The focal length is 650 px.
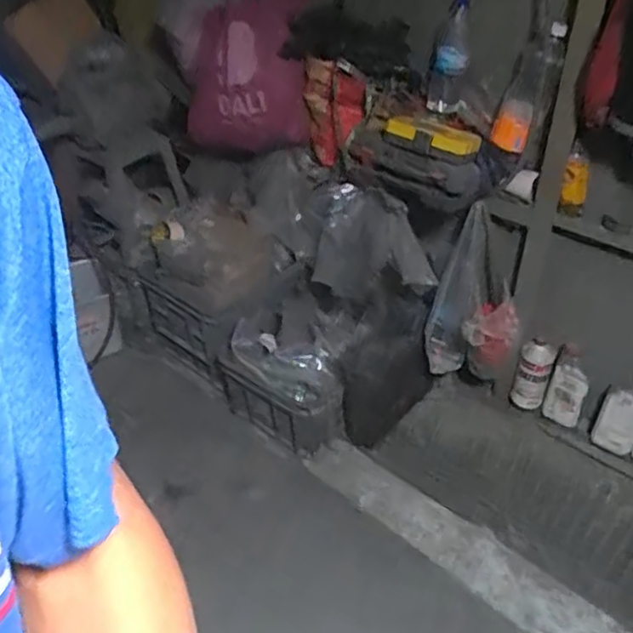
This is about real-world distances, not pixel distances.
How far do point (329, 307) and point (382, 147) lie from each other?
0.50 m

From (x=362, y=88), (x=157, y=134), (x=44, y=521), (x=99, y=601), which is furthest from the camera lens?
(x=157, y=134)

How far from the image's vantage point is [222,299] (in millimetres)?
1634

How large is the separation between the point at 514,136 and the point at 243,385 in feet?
2.70

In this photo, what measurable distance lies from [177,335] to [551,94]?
107.7cm

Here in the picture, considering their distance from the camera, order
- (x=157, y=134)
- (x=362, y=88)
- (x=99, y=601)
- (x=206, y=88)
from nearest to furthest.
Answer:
(x=99, y=601) → (x=362, y=88) → (x=206, y=88) → (x=157, y=134)

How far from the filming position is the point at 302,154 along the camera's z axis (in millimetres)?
1527

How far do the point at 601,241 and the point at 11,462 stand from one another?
4.482 ft

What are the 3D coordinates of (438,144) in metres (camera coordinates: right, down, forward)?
(0.250, -0.352, 1.320)

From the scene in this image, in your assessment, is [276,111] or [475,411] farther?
[475,411]

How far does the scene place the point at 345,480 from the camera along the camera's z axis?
152.5 centimetres

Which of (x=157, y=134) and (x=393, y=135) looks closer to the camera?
(x=393, y=135)

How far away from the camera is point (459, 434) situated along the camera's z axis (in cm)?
172.0

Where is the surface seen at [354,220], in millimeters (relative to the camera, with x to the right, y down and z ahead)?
(84, -212, 1434)

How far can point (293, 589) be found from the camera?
1367mm

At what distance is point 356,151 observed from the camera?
4.485 feet

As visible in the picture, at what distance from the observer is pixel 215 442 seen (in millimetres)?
1617

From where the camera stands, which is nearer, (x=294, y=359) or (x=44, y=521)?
(x=44, y=521)

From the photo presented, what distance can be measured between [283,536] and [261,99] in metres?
0.98

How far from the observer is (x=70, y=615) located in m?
0.34

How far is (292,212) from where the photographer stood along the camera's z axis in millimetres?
1635

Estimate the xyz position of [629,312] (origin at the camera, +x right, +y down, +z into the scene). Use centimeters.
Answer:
(70.2, -0.9, 145.0)

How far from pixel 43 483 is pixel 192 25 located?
1439 mm
